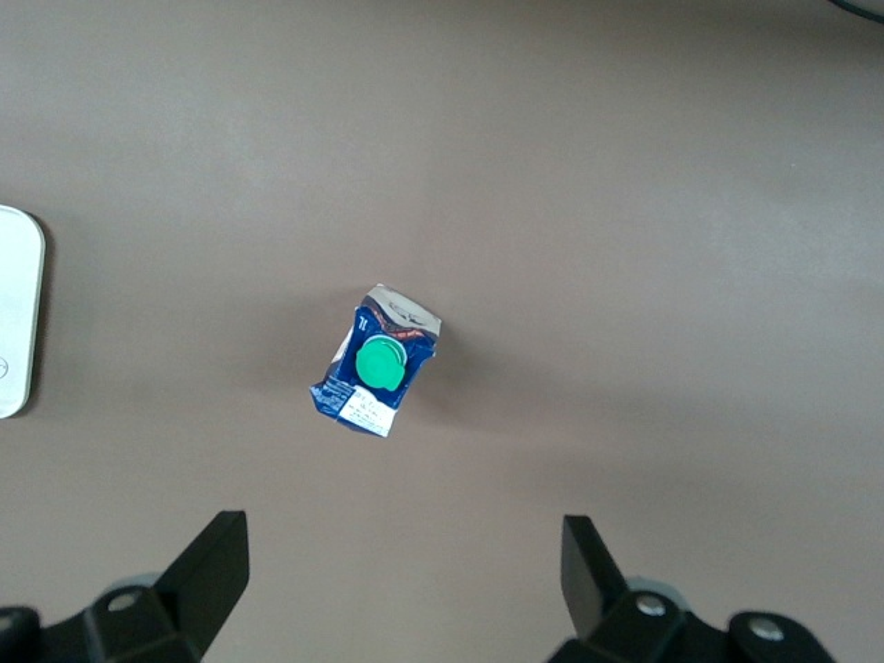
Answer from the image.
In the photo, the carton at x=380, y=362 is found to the left of the gripper.
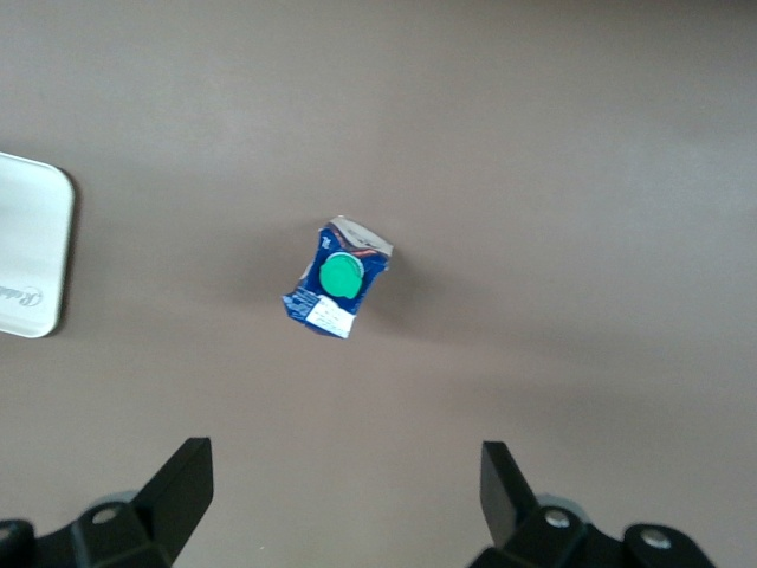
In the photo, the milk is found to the left of the gripper.
